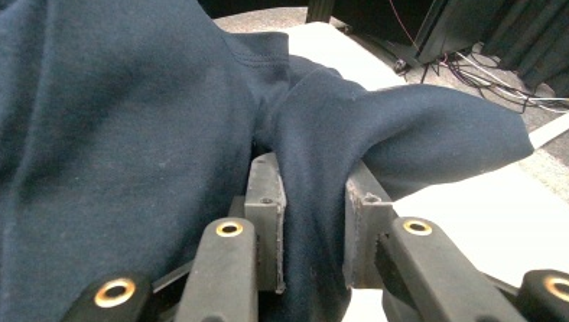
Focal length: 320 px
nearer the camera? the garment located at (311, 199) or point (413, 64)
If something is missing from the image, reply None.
I'd say the garment located at (311, 199).
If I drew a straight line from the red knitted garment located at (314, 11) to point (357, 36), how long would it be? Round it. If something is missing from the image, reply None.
None
